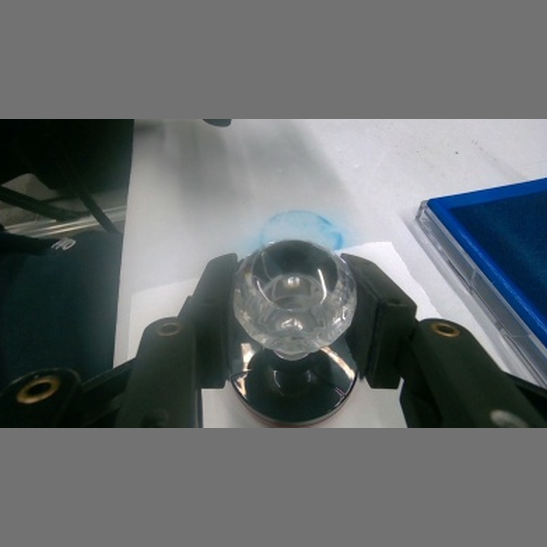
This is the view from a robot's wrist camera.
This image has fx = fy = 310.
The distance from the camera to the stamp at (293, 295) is 7.4 cm.
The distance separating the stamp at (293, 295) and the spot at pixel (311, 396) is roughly 3.6 cm.
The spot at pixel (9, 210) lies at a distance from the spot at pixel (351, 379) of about 153.5 cm.
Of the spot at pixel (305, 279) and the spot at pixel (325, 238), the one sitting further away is the spot at pixel (325, 238).
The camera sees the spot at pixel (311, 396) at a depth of 9.0 cm.
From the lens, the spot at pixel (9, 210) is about 115.8 cm away.
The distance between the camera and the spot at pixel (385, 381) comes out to 7.9 cm.
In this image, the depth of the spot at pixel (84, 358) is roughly 16.1 cm.
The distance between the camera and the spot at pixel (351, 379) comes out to 9.3 cm.
